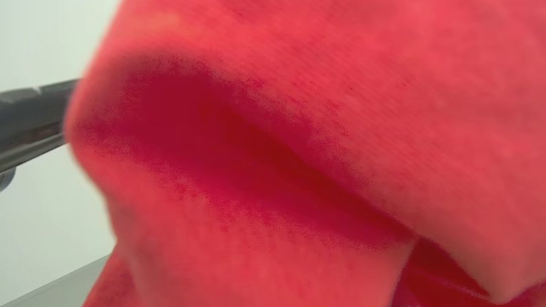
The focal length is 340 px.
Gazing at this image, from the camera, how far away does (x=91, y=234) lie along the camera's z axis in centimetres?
81.8

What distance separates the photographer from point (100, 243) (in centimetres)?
84.6

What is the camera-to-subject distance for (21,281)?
0.703m

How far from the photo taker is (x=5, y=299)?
2.245ft

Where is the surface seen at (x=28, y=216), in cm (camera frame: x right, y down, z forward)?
(-50.0, 13.0, 68.2)

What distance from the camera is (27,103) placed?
0.103 meters

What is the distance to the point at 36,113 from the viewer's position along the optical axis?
0.343ft

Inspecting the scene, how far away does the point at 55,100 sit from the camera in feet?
0.355

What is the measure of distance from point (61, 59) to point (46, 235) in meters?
0.377

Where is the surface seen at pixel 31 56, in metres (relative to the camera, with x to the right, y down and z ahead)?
(-0.469, -0.189, 0.638)

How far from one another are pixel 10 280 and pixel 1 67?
1.420ft

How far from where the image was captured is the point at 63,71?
687 millimetres

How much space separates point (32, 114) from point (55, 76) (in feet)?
2.271

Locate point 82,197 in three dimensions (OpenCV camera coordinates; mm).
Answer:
(-436, 102, 771)

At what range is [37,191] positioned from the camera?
682 millimetres
